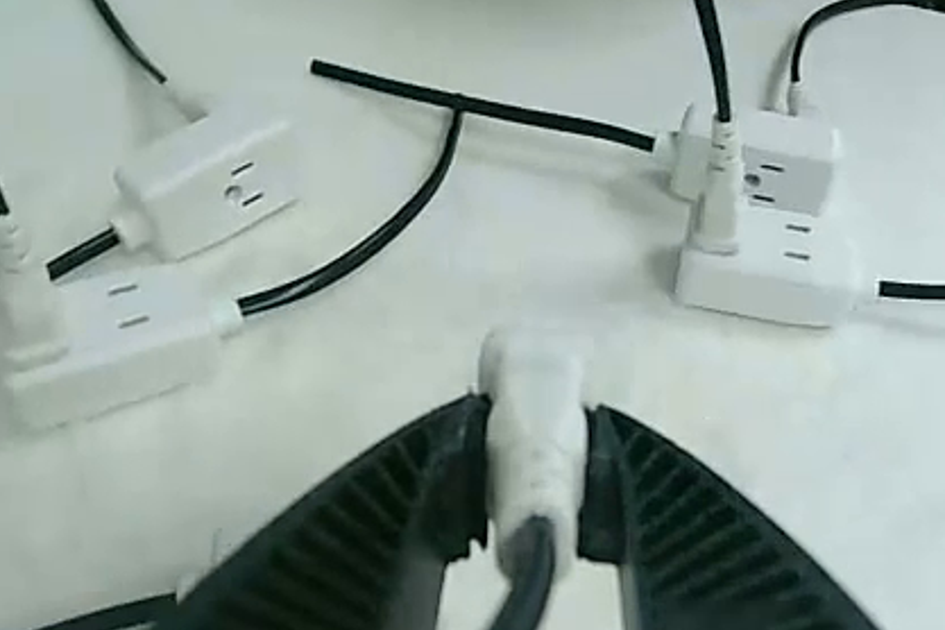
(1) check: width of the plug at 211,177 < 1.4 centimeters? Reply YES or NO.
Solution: NO.
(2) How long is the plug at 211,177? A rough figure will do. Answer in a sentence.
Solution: The longest visible dimension of the plug at 211,177 is 5 centimeters.
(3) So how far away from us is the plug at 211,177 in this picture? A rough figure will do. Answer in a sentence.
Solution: The image puts the plug at 211,177 at a depth of 28 centimeters.
